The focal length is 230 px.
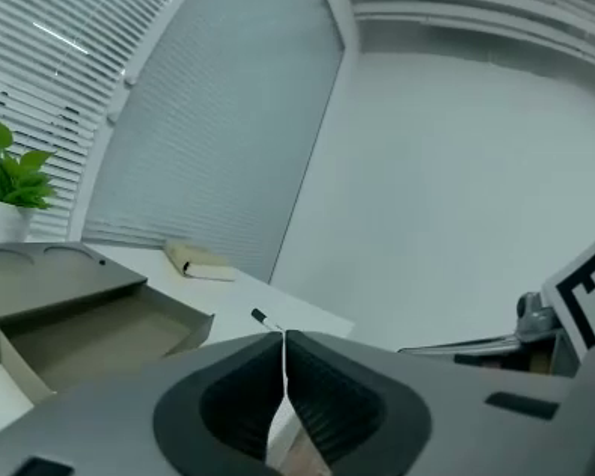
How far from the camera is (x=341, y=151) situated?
4.769 feet

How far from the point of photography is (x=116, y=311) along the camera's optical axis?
0.882ft

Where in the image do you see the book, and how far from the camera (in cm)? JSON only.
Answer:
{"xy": [201, 262], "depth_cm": 57.9}

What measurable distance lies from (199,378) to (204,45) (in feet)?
2.902

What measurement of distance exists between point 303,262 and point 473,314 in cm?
111.3

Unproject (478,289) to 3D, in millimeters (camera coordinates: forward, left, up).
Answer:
(1174, -1097, -322)

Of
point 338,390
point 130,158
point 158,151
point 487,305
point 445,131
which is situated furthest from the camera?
point 445,131

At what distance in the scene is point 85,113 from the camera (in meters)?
0.366

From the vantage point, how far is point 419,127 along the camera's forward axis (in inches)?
52.91

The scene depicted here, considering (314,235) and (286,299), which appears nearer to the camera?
(286,299)

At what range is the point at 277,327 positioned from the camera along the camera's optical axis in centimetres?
43.2

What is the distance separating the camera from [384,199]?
1358 mm

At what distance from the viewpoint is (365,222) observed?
4.508ft

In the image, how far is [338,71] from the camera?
1444mm

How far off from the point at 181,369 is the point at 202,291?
1.535 feet

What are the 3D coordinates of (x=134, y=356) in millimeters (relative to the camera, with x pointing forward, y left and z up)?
(211, 185, -139)

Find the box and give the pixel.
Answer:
(59, 314)

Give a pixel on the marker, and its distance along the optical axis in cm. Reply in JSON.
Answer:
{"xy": [265, 320], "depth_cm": 44.0}

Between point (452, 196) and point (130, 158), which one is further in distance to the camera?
point (452, 196)

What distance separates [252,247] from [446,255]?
1139mm
